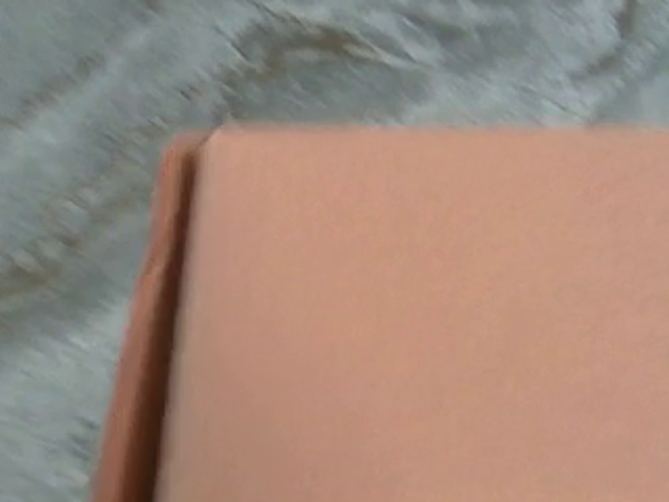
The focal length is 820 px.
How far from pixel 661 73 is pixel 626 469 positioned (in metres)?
0.19

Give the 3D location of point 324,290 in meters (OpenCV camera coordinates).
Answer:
(-0.001, 0.003, 0.063)

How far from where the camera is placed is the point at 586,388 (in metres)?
0.06

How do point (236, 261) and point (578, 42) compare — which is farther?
point (578, 42)

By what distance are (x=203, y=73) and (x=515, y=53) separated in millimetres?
81

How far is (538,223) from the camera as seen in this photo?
6.7 cm

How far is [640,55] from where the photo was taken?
0.23 metres

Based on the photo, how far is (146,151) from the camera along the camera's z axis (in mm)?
200

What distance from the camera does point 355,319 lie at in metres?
0.06

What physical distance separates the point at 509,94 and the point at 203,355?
0.561 feet

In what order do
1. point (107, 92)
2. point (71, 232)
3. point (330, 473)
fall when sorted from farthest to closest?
point (107, 92)
point (71, 232)
point (330, 473)

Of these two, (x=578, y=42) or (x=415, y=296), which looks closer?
(x=415, y=296)

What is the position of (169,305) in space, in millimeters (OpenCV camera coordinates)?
(-13, 4, 65)

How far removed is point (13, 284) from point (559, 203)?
5.51 inches

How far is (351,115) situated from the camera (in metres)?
0.21

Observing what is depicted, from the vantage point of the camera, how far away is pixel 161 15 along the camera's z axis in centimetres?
22.9

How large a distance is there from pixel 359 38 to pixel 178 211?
16.7cm

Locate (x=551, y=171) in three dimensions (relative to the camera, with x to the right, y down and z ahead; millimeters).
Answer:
(17, -6, 70)

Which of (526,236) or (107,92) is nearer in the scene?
(526,236)

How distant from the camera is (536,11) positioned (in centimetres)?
23.5

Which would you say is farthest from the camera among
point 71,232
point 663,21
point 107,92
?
point 663,21

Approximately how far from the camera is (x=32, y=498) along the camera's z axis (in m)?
0.15

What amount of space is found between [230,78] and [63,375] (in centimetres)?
9.2
